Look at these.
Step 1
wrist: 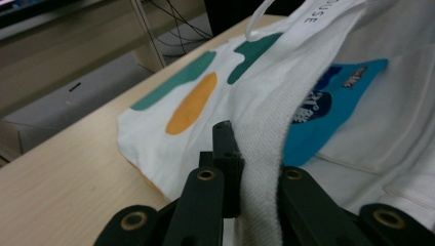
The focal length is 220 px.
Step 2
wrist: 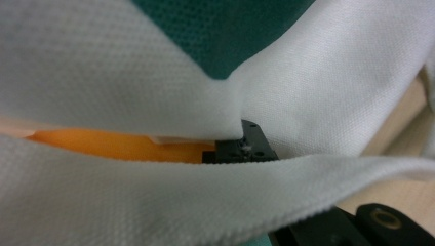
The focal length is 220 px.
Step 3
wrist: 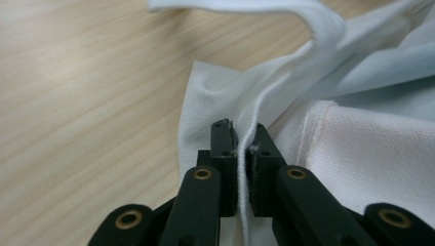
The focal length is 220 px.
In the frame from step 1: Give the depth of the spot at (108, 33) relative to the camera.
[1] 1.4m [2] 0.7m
[1]
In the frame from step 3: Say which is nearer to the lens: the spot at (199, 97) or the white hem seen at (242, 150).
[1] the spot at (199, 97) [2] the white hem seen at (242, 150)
[2]
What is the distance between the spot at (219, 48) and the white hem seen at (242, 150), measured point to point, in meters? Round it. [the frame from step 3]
0.1m.
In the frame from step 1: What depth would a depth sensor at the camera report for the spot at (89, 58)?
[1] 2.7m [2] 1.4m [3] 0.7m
[2]
